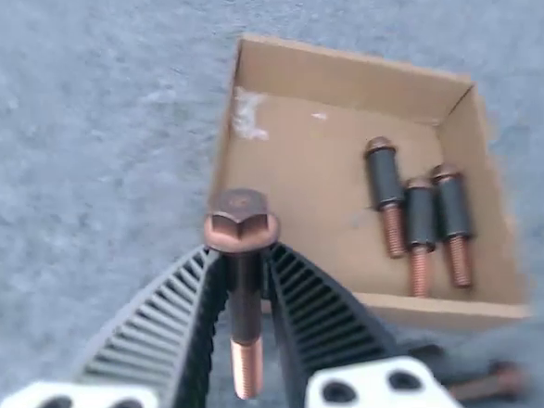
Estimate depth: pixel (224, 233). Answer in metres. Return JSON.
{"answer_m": 0.106}
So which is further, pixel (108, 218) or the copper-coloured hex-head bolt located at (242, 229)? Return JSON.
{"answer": "pixel (108, 218)"}
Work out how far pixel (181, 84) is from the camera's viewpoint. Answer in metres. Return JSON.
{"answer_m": 0.284}
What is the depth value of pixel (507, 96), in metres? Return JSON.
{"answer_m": 0.329}
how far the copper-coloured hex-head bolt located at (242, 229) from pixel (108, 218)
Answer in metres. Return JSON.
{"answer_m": 0.143}
